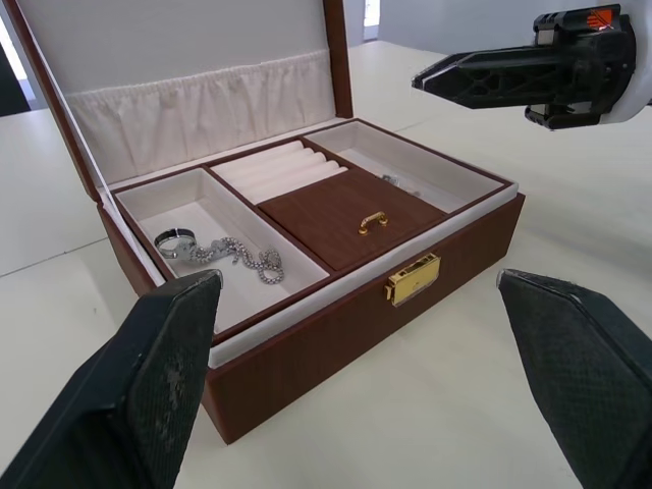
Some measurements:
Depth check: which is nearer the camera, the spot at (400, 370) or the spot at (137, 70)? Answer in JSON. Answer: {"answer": "spot at (400, 370)"}
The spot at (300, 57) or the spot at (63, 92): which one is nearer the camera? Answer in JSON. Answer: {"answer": "spot at (63, 92)"}
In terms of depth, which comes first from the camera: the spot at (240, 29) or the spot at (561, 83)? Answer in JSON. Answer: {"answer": "spot at (561, 83)"}
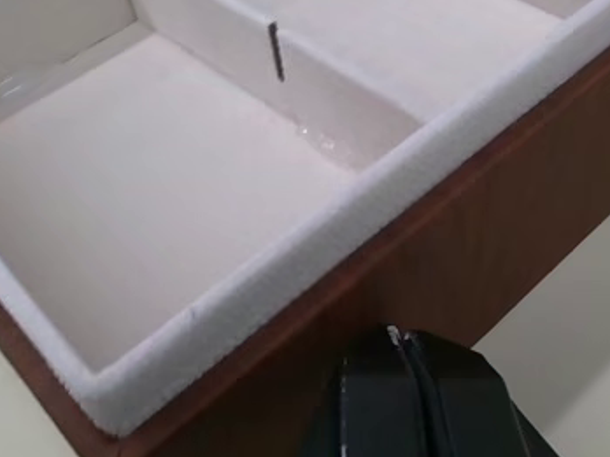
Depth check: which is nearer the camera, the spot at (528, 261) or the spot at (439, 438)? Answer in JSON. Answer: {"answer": "spot at (439, 438)"}
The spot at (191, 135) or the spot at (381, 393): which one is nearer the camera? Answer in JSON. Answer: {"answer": "spot at (381, 393)"}
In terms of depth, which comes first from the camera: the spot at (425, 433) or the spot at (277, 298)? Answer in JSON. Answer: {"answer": "spot at (425, 433)"}
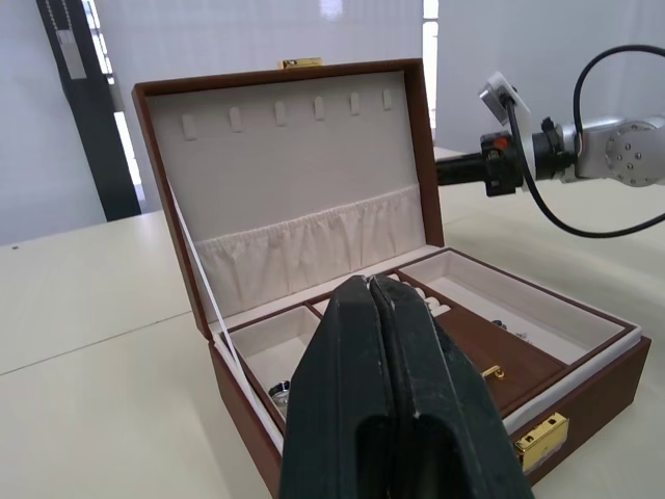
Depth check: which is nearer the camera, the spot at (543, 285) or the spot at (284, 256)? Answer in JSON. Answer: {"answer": "spot at (284, 256)"}
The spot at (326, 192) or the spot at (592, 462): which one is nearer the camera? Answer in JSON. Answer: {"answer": "spot at (592, 462)"}
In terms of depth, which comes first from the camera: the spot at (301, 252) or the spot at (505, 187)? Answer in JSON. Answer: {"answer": "spot at (301, 252)"}
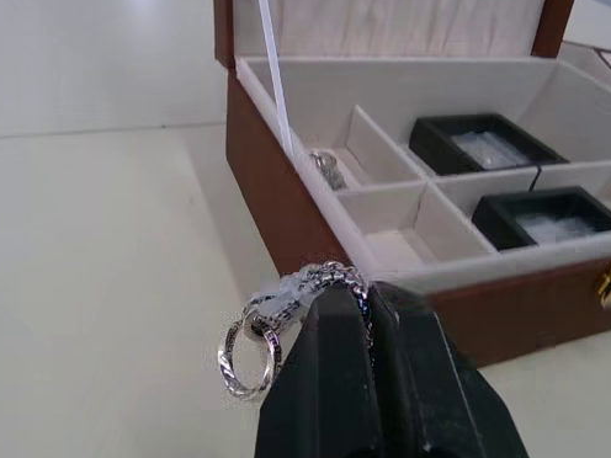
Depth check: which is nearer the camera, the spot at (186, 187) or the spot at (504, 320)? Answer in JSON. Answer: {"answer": "spot at (504, 320)"}
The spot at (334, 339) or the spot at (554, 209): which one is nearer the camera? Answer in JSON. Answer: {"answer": "spot at (334, 339)"}
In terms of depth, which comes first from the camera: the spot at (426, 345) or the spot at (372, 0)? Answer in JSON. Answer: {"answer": "spot at (426, 345)"}
